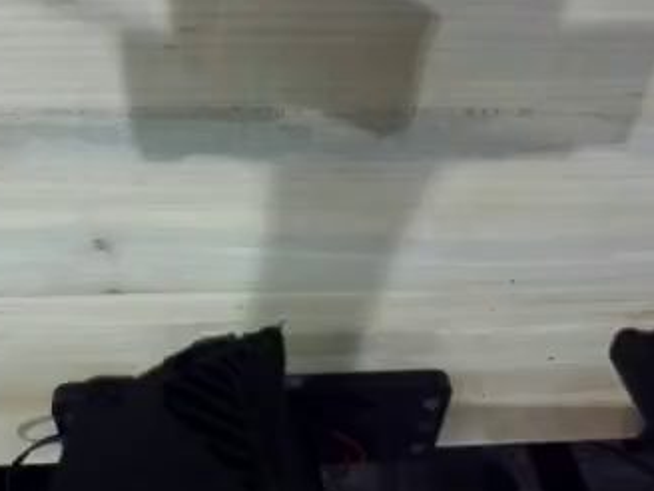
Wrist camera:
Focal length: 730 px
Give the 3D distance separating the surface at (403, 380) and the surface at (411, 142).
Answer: The distance separating the surface at (403, 380) and the surface at (411, 142) is roughly 139 millimetres.
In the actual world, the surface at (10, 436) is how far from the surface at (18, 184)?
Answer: distance from the surface at (10, 436) to the surface at (18, 184) is roughly 167 millimetres
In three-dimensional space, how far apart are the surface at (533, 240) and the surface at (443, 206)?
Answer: Taking depth into account, the surface at (533, 240) and the surface at (443, 206) are 48 millimetres apart.
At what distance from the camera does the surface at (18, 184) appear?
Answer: The surface at (18, 184) is at a depth of 271 millimetres.
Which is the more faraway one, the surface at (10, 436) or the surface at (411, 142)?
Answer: Between the surface at (10, 436) and the surface at (411, 142), the object deeper in the scene is the surface at (10, 436).
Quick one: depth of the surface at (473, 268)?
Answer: By my estimate, the surface at (473, 268) is 328 millimetres from the camera.
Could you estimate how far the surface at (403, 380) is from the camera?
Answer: The distance from the camera to the surface at (403, 380) comes out to 369 millimetres.
